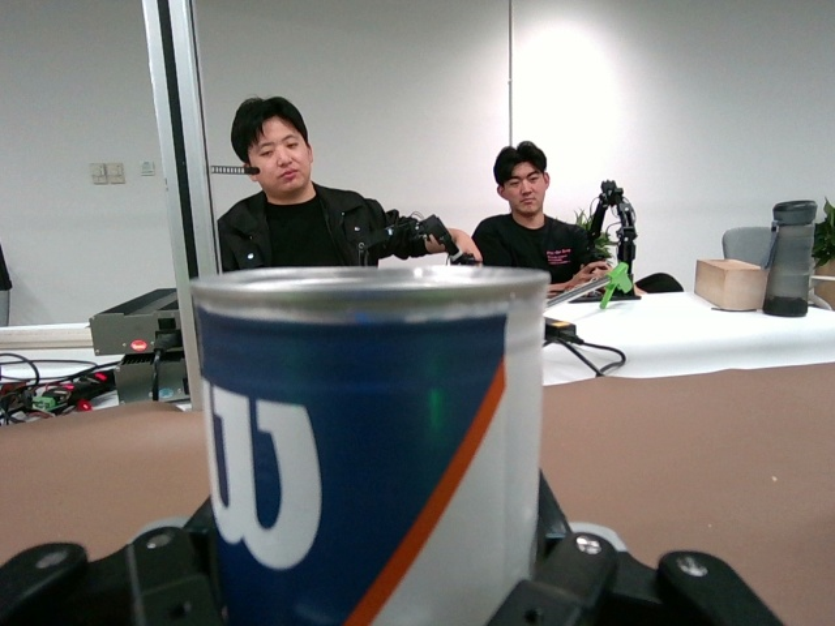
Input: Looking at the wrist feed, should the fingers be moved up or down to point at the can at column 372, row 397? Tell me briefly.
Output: In the picture, up.
